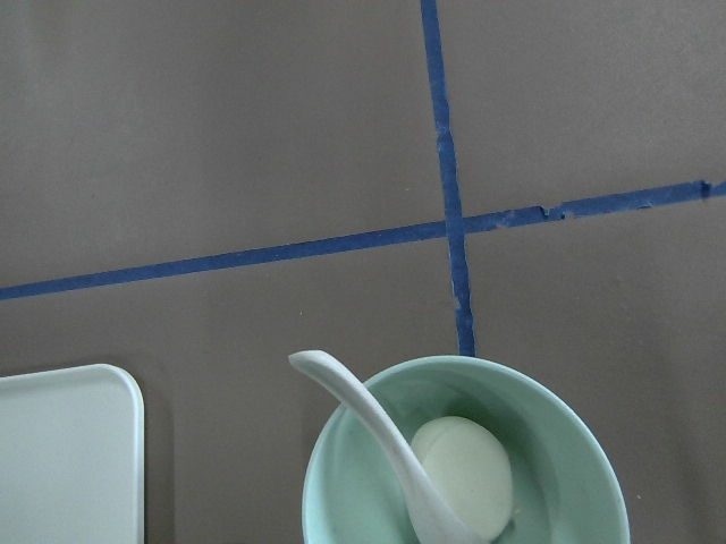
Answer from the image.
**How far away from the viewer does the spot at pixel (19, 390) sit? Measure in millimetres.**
approx. 377 mm

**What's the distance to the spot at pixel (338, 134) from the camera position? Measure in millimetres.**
approx. 339 mm

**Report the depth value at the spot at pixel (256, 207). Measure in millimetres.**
approx. 348 mm

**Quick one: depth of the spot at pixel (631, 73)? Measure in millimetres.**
approx. 290 mm

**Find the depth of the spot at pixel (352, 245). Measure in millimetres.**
approx. 321 mm

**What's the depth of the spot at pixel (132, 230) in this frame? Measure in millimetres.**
approx. 377 mm

